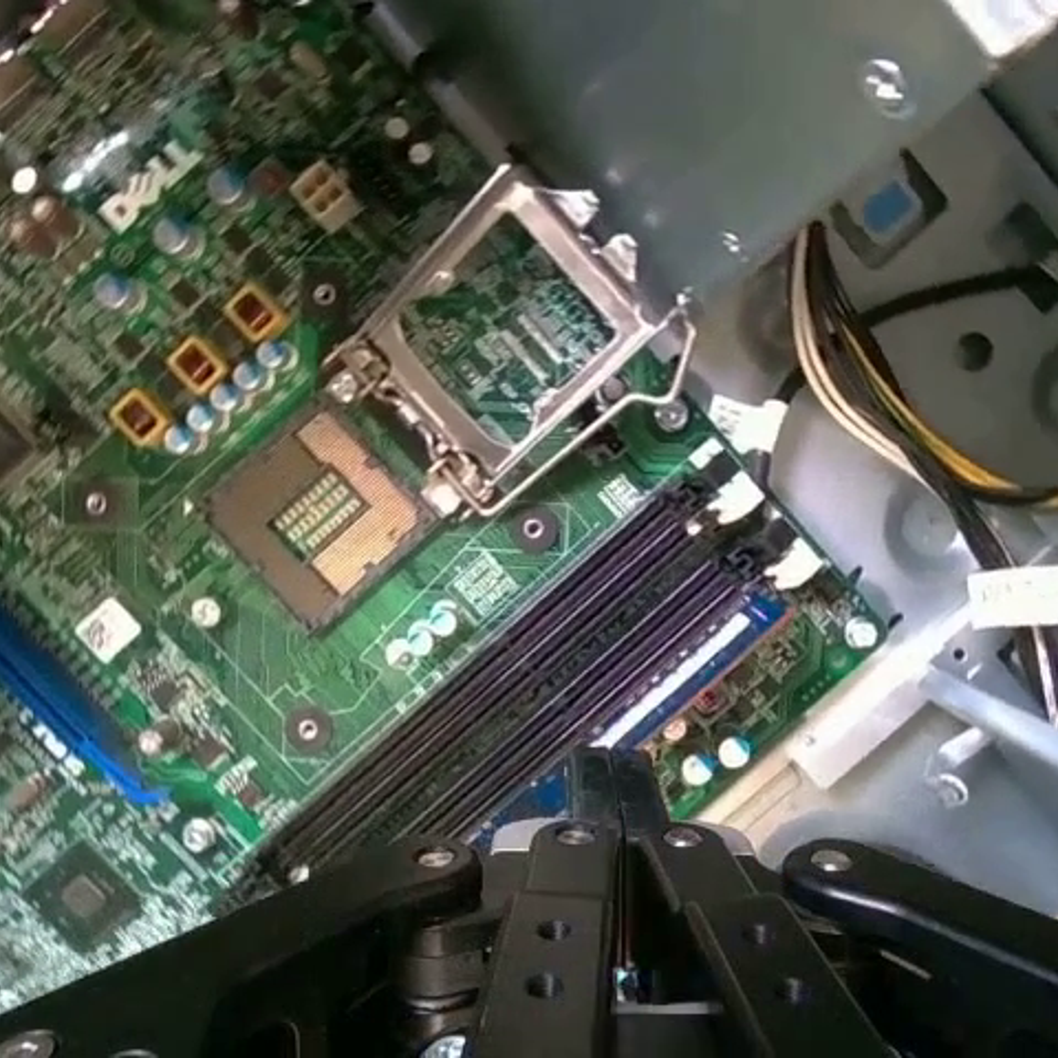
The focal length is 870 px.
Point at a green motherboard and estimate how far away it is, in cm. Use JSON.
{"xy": [89, 397], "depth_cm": 20.7}
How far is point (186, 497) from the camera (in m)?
0.209
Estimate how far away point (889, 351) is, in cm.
22.0
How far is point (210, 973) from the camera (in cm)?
8.5
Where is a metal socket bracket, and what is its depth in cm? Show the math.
Pixel: (474, 461)
Opposite edges: (421, 435), (631, 243)
Size in pixels = √((631 − 421)² + (435 − 243)²) = 285 px
Real size ≈ 6.4 cm
Distance = focal length × real size / size in pixels = 870 × 6.4 / 285 = 19.5 cm
